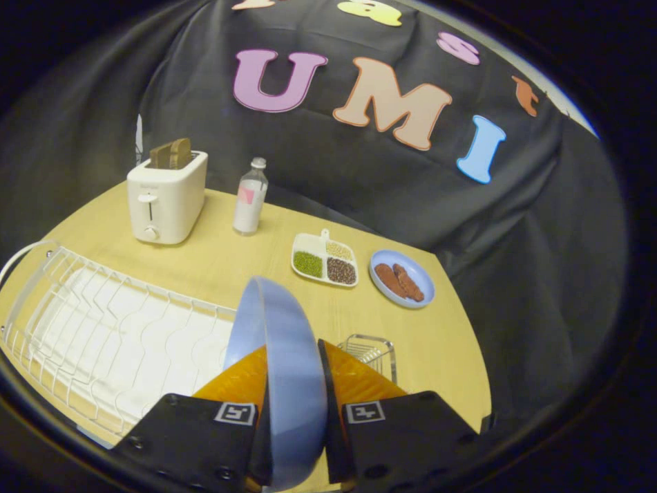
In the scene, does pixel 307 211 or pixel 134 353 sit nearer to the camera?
pixel 134 353

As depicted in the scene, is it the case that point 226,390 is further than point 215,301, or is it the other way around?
point 215,301

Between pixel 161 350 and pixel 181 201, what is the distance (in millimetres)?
298

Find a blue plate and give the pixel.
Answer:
(283, 344)

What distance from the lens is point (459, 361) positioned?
416mm

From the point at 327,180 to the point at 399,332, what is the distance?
631 millimetres

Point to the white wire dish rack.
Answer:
(110, 330)

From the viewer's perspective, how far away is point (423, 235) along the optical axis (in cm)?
88.3

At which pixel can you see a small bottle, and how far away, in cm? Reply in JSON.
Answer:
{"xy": [250, 198], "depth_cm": 45.7}

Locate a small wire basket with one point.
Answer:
[369, 351]

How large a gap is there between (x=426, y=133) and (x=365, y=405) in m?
0.87

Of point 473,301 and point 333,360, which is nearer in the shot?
point 333,360

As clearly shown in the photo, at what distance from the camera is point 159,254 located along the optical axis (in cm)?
35.6

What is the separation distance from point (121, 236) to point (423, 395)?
0.57 m

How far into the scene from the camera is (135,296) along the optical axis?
24.1cm

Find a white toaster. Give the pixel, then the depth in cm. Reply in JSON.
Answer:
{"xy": [166, 196], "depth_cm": 31.4}

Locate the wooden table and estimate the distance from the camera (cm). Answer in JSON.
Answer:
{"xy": [242, 261], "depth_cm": 44.0}

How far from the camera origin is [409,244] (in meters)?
0.92

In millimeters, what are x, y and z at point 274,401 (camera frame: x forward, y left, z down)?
(66, 19, 69)

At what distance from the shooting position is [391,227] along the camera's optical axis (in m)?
0.89

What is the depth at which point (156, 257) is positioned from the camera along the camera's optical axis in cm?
34.7

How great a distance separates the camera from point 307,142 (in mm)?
710

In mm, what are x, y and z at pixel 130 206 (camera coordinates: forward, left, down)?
(299, 370, -96)
